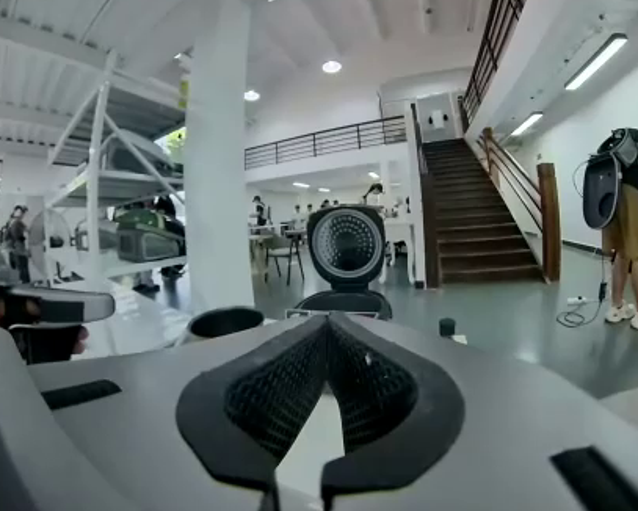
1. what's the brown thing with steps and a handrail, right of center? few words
a wooden staircase
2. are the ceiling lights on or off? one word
on
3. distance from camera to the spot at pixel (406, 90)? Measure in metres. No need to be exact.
5.0 metres
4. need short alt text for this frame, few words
Gripper view inside a bright, two-level workspace
